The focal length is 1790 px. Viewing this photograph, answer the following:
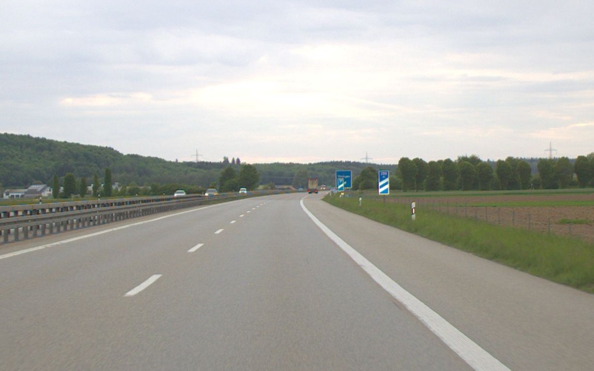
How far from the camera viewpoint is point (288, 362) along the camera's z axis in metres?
15.5

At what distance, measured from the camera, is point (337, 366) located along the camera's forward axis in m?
15.3

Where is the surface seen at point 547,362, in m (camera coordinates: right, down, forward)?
(2.20, 1.55, 15.75)

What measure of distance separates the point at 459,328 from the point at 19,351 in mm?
5192

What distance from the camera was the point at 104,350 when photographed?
16627 mm

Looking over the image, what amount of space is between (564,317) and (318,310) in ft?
9.93

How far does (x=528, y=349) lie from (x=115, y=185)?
57351 millimetres

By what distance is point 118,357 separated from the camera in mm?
15964

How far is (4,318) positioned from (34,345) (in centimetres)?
329

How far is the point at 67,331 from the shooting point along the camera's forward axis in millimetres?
18823

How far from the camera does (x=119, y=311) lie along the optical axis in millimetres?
21747

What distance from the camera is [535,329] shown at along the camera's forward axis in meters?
19.5

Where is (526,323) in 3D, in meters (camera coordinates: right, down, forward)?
(2.63, 1.57, 20.52)

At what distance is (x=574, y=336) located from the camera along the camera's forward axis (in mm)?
18752

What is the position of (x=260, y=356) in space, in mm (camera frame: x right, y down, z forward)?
(-325, 1537, 16194)

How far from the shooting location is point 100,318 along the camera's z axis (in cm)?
2057

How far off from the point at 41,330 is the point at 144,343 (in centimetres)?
186

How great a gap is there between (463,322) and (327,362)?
5.24 meters
